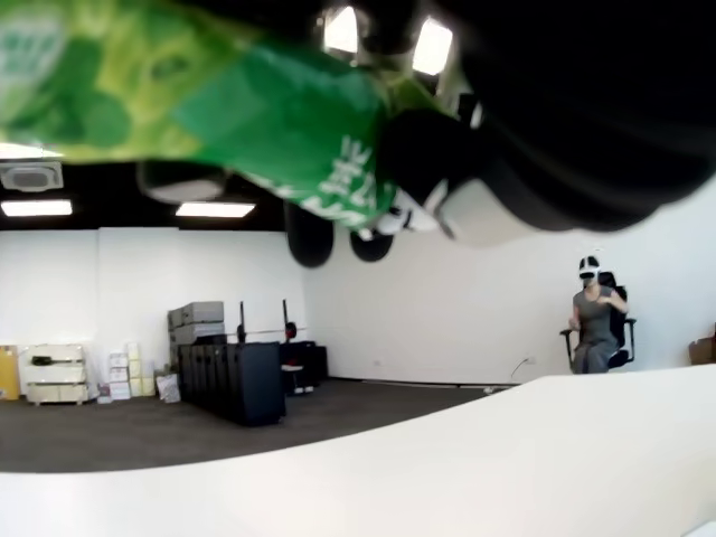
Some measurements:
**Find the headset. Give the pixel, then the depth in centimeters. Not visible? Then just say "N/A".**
column 589, row 267, 344 cm

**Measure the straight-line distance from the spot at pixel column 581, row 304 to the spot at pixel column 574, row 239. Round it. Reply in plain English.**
The segment joining the spot at pixel column 581, row 304 and the spot at pixel column 574, row 239 has a length of 69 cm.

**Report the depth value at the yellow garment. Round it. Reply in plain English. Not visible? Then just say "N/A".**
N/A

